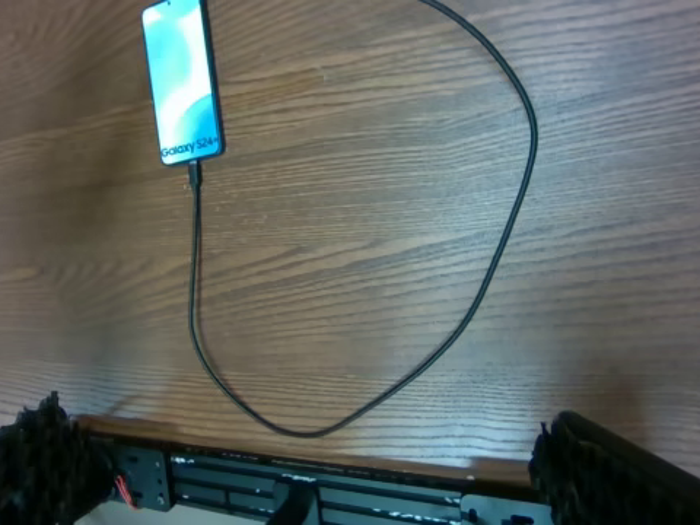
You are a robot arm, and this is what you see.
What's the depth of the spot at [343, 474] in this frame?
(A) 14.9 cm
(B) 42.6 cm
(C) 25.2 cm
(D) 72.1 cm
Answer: B
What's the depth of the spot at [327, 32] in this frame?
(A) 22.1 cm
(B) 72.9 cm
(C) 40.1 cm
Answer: C
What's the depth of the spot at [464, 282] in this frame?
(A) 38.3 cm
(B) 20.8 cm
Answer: A
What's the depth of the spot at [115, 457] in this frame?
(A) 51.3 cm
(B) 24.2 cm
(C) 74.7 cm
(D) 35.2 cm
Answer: A
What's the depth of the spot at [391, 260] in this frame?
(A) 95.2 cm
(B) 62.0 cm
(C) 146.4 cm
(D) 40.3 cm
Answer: D
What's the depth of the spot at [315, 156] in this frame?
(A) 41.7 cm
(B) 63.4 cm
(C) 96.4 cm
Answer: A
